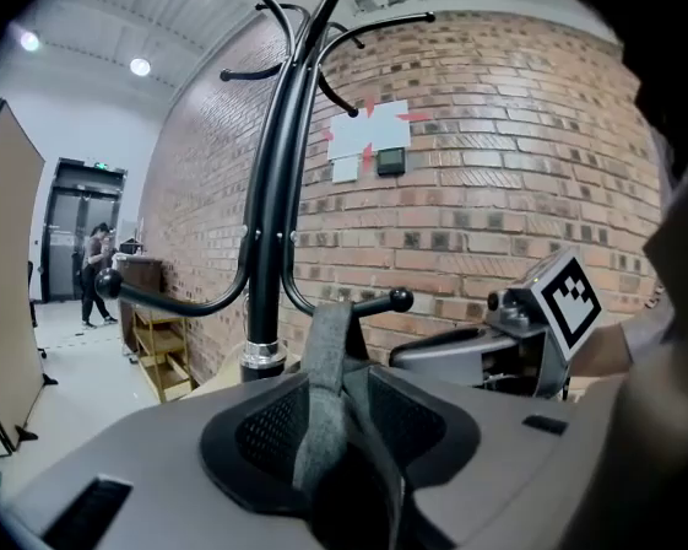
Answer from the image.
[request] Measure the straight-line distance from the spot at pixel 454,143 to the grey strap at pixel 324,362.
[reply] around 0.65 meters
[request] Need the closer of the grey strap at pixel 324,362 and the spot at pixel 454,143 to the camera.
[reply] the grey strap at pixel 324,362
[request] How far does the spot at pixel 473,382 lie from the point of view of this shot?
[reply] around 0.11 meters
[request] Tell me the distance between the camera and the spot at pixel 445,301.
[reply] around 0.46 meters
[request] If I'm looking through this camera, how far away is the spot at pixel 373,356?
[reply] around 0.54 meters
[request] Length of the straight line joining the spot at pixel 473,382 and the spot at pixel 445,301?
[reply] around 0.39 meters
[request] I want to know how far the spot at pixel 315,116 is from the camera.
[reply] around 0.65 meters
